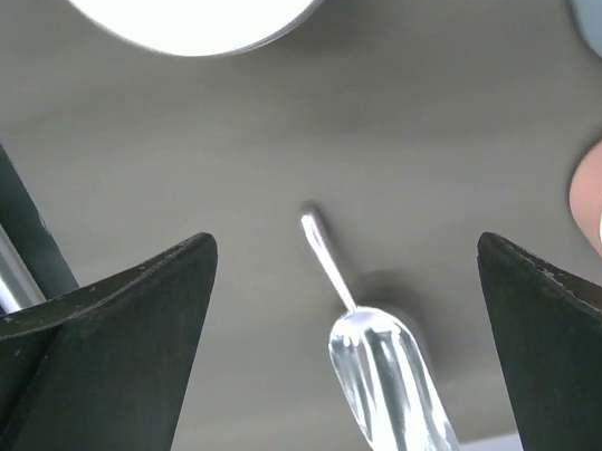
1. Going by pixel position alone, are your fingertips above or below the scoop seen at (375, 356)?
above
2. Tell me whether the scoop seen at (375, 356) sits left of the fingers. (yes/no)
no
